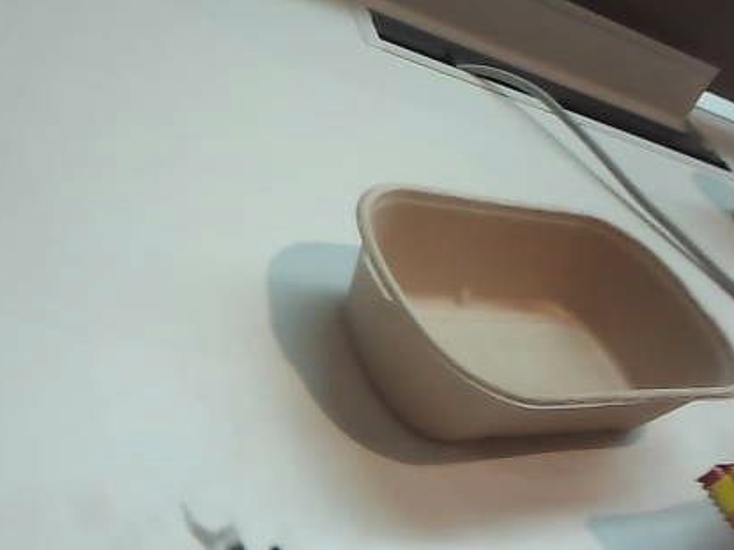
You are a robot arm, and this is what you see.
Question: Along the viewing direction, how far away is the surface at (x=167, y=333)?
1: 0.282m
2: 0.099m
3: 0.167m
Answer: 1

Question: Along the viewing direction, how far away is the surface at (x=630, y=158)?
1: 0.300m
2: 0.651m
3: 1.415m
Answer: 2

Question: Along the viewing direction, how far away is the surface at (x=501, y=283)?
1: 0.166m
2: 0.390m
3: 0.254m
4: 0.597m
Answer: 2

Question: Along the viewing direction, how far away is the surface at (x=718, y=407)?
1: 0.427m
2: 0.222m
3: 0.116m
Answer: 1

